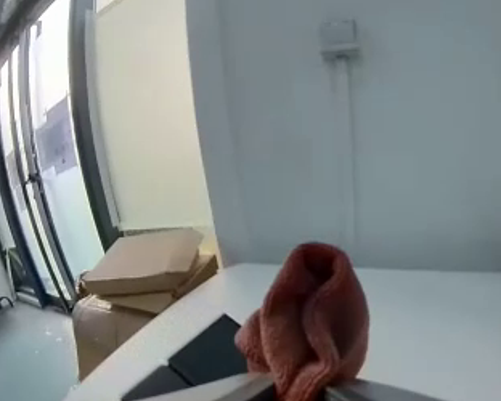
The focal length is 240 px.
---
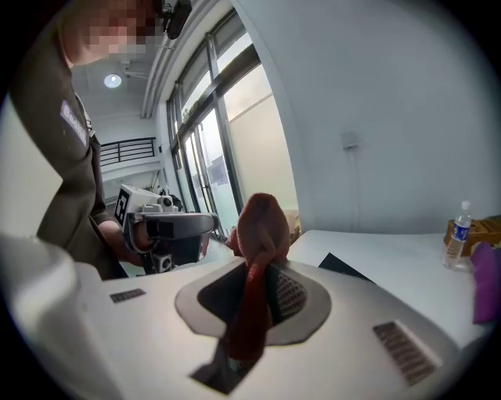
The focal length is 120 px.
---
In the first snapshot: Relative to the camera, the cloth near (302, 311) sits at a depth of 3.7 inches.
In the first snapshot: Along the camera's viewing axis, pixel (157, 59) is 40.6 inches out.
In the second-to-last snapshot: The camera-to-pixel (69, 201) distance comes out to 55.5 inches.
